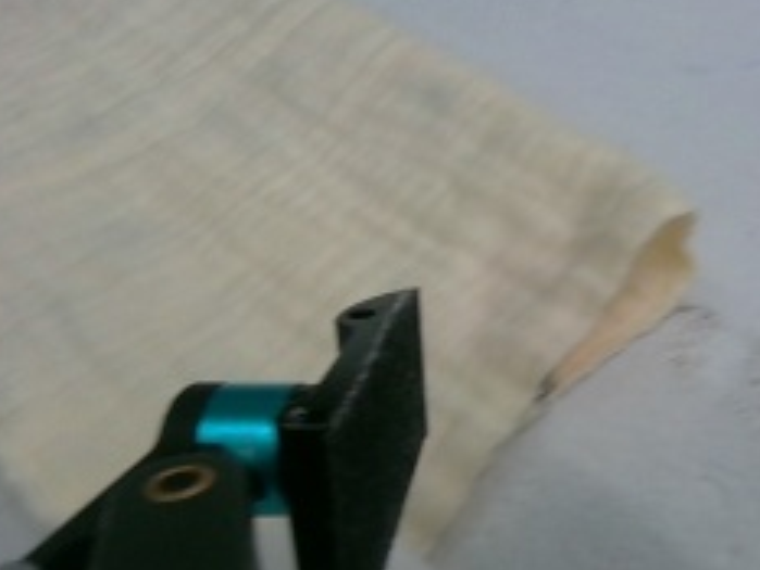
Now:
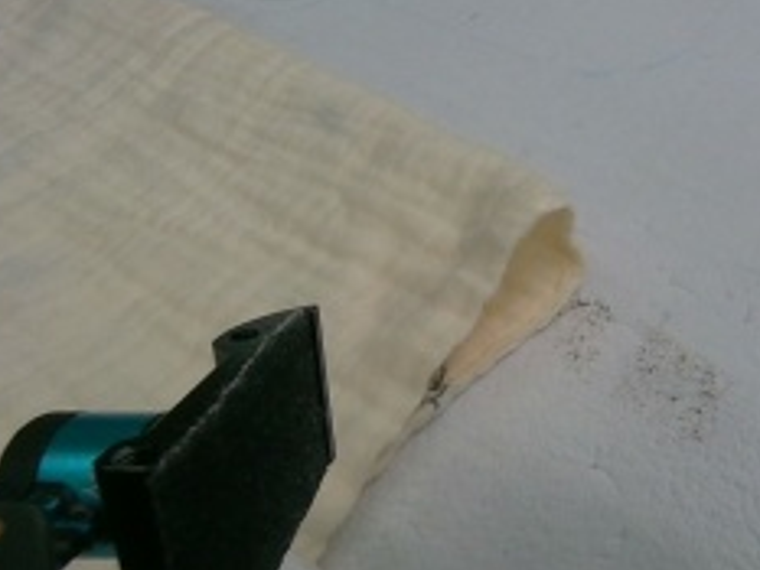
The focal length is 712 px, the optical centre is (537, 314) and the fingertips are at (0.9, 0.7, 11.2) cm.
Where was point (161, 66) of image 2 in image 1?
[262, 32]
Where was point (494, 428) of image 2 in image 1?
[599, 431]
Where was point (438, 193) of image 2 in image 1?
[553, 187]
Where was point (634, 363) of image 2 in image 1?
[740, 373]
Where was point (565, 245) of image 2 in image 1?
[681, 250]
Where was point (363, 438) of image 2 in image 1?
[474, 434]
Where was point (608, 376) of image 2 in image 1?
[714, 384]
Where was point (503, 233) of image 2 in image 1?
[627, 235]
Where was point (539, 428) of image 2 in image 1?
[647, 435]
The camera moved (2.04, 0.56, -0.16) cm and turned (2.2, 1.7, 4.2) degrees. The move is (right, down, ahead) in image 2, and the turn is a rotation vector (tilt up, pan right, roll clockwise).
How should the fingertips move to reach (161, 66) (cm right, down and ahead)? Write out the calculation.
Same point in image 1: (262, 32)
Lens distortion: small
Without the rotation = (262, 32) rotated by (-2.2, -1.7, -4.2) degrees = (222, 81)
Disparity in x = 222 - 161 = 61 px
Pixels from centre = 222 - 537 = -315 px
Depth = (focal length * move right - pixels from centre * move ahead) / disparity = (712 * 2.04 - (-315) * (-0.16)) / 61 = (1452.48 - 50.4) / 61 = 1402.08 / 61 = 23.0 cm
Right of the camera: about -12.3 cm
Down from the camera: about -8.1 cm
From the fingertips = (right, down, depth) - fingertips = (-12.3, -8.1, 23.0) - (0.9, 0.7, 11.2) = (-13.2, -8.8, 11.8) cm
Would the fingertips close on that exact spot? no
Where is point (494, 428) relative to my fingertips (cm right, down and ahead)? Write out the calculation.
Same point in image 1: (599, 431)
Lens distortion: small
Without the rotation = (599, 431) rotated by (-2.2, -1.7, -4.2) degrees = (588, 455)
Disparity in x = 588 - 494 = 94 px
Pixels from centre = 588 - 537 = 51 px
Depth = (focal length * move right - pixels from centre * move ahead) / disparity = (712 * 2.04 - 51 * (-0.16)) / 94 = (1452.48 - (-8.16)) / 94 = 1460.64 / 94 = 15.5 cm
Right of the camera = (x - centre x) * depth / focal length = (494 - 537) * 15.5 / 712 = -0.9 cm
Down from the camera = (y - centre y) * depth / focal length = (428 - 314) * 15.5 / 712 = 2.5 cm
From the fingertips = (right, down, depth) - fingertips = (-0.9, 2.5, 15.5) - (0.9, 0.7, 11.2) = (-1.8, 1.8, 4.3) cm
Would the fingertips close on that exact spot? no
